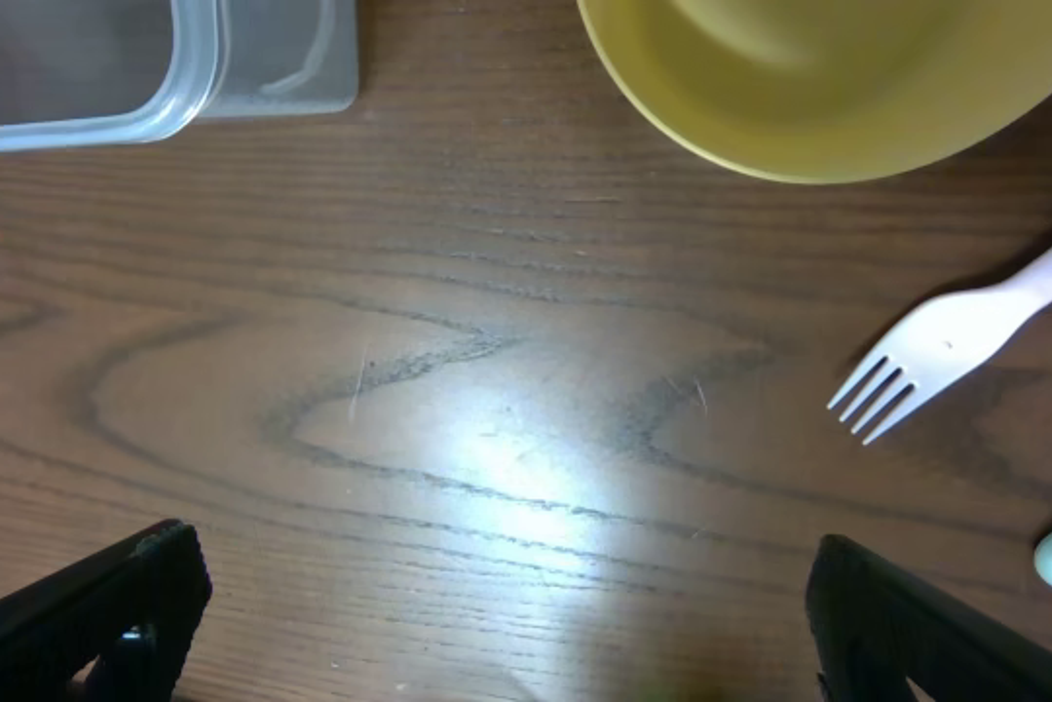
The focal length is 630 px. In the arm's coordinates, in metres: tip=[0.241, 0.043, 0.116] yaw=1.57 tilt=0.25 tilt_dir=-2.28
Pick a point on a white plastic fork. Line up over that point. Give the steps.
White plastic fork: pixel (959, 328)
Spot straight below the gripper: (570, 352)
Offset right in the picture ≈ 0.115 m
Offset up in the picture ≈ 0.016 m
Picture right, in the arm's axes = (cos(yaw), sin(yaw)) = (cos(1.57), sin(1.57)) = (0.001, 1.000)
Picture up, in the arm's axes = (-sin(yaw), cos(yaw)) = (-1.000, 0.001)
Move = offset right × picture right + offset up × picture up = 0.115 × (0.001, 1.000) + 0.016 × (-1.000, 0.001) = (-0.016, 0.115) m
Target = tip + move = (0.241, 0.043) + (-0.016, 0.115) = (0.225, 0.158) m
Length of the move = √((-0.016)² + 0.115²) = 0.116 m
Already lined up (within 0.02 m)? 0.116 ≥ 0.02, so no
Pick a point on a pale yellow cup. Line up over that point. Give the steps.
Pale yellow cup: pixel (817, 90)
Spot straight below the gripper: (570, 352)
Offset right in the picture ≈ 0.067 m
Offset up in the picture ≈ 0.083 m
Picture right, in the arm's axes = (cos(yaw), sin(yaw)) = (cos(1.57), sin(1.57)) = (0.001, 1.000)
Picture up, in the arm's axes = (-sin(yaw), cos(yaw)) = (-1.000, 0.001)
Move = offset right × picture right + offset up × picture up = 0.067 × (0.001, 1.000) + 0.083 × (-1.000, 0.001) = (-0.083, 0.067) m
Target = tip + move = (0.241, 0.043) + (-0.083, 0.067) = (0.158, 0.110) m
Length of the move = √((-0.083)² + 0.067²) = 0.107 m
Already lined up (within 0.02 m)? 0.107 ≥ 0.02, so no
